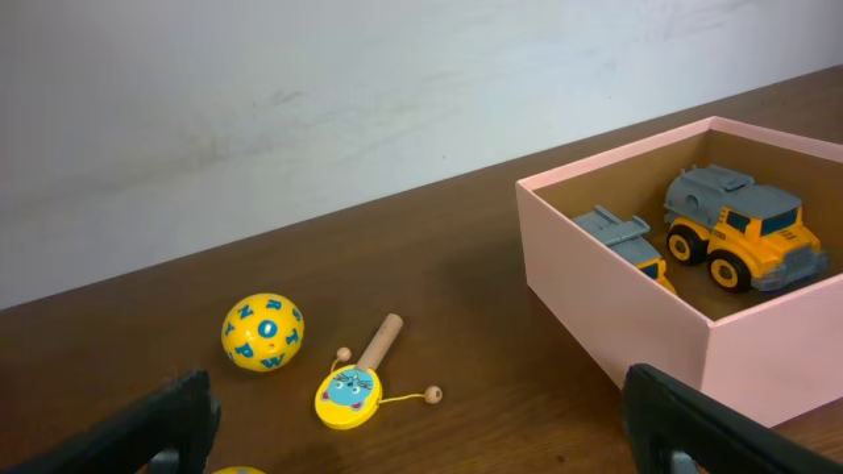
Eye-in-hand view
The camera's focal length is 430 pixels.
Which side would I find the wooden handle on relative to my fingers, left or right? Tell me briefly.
left
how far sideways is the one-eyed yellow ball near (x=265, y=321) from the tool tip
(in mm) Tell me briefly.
Best guess: 122 millimetres to the left.
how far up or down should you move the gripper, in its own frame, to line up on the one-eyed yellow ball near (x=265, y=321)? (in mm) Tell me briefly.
It's 132 millimetres down in the gripper's frame.
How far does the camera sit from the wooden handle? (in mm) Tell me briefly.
That's 342 millimetres.
